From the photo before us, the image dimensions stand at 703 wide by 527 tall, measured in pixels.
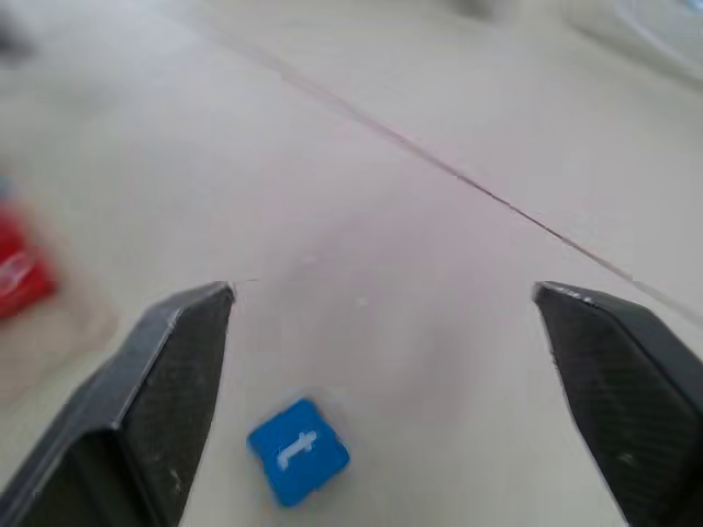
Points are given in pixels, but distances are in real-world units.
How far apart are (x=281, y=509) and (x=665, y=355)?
0.134 meters

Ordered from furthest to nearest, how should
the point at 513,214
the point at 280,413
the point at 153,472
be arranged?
the point at 513,214
the point at 280,413
the point at 153,472

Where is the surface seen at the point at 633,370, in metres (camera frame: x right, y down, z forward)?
(0.044, 0.017, 0.066)

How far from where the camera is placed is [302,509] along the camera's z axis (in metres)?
0.150

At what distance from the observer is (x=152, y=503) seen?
0.198 feet

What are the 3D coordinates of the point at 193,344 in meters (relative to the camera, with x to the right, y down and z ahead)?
(-0.027, 0.014, 0.076)

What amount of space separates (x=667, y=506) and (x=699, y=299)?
183 millimetres

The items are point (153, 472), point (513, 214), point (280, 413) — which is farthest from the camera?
point (513, 214)

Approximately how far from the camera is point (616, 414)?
0.232 feet

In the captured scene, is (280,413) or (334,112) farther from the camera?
(334,112)

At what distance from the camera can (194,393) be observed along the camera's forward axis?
76 mm

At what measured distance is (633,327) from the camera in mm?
69

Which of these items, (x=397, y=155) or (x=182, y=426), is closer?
(x=182, y=426)

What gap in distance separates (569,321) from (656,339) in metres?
0.020

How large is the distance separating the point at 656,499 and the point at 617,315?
0.027 m

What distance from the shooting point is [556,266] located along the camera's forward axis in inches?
8.19

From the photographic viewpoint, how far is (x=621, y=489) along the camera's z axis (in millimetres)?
70

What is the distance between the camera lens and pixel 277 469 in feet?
0.486

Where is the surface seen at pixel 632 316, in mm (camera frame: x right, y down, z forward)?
(47, 9, 71)

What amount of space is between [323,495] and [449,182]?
0.167 metres

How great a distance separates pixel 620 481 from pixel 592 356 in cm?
2.0

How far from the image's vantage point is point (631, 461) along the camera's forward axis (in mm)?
67

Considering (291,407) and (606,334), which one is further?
(291,407)
